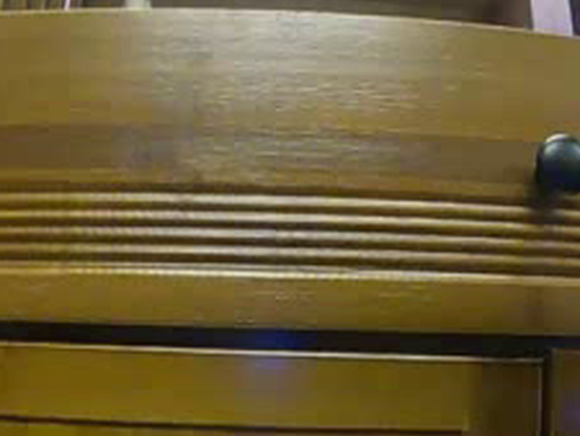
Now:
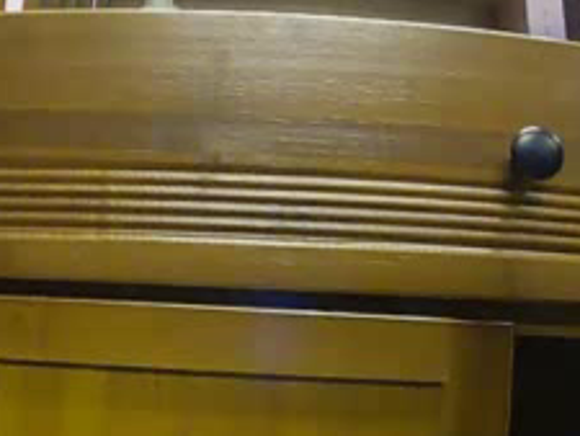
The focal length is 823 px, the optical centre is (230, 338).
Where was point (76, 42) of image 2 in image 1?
[34, 47]
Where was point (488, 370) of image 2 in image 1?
[511, 407]
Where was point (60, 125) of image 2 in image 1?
[18, 140]
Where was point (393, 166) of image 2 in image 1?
[398, 181]
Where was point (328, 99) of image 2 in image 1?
[324, 105]
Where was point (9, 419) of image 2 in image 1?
out of view
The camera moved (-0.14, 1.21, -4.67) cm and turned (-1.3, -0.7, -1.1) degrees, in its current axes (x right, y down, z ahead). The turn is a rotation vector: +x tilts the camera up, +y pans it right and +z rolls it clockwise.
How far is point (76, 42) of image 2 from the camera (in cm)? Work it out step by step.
In image 1: (34, 47)
Lens distortion: too large to triangulate
Estimated depth ≈ 35.3 cm
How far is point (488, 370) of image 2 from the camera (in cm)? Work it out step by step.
In image 1: (511, 407)
Lens distortion: too large to triangulate
Estimated depth ≈ 35.2 cm
